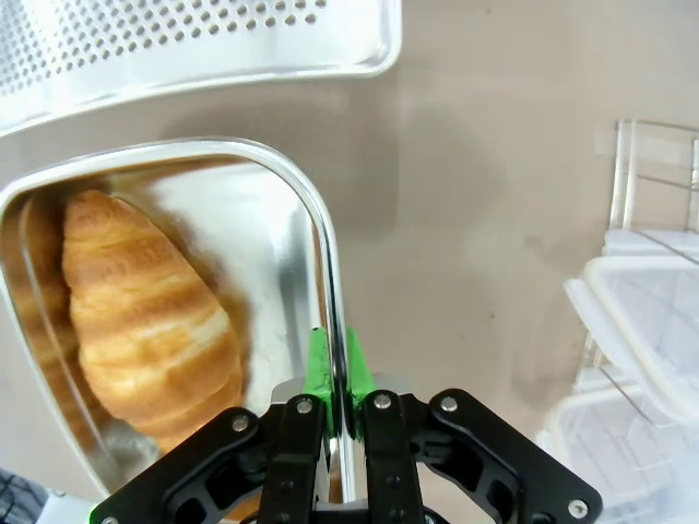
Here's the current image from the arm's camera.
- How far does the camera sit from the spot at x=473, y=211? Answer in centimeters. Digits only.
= 25.1
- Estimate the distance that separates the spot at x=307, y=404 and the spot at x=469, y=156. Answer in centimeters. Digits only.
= 19.6
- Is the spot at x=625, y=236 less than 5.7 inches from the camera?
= no
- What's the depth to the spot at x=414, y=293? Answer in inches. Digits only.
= 10.6
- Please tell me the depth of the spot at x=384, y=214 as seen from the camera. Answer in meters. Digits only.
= 0.255
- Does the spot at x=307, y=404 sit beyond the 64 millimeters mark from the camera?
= yes
